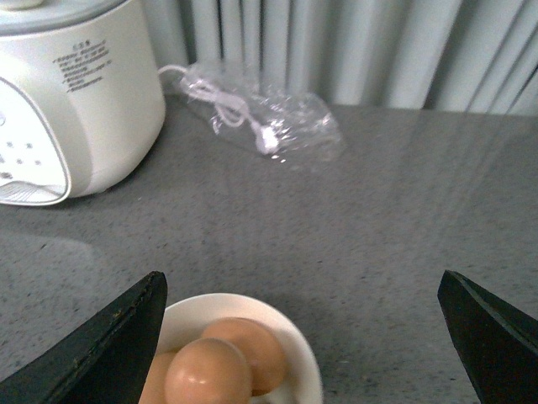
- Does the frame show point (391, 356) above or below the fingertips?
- Point (391, 356) appears below the fingertips in the frame.
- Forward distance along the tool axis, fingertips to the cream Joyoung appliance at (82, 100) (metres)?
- I'd say 0.204 m.
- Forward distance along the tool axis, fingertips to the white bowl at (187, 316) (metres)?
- I'd say 0.075 m.
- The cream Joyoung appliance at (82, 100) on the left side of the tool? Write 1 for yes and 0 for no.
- 1
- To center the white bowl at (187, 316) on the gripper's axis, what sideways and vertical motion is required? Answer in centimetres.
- It's 6.1 cm left and 9.9 cm down in the gripper's frame.
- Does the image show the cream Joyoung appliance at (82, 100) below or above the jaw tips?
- The cream Joyoung appliance at (82, 100) appears above the jaw tips in the image.
